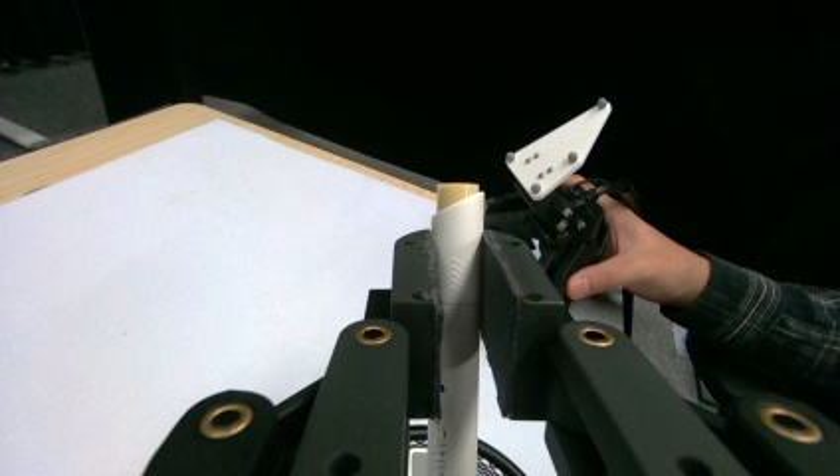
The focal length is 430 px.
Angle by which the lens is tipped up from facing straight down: 53 degrees
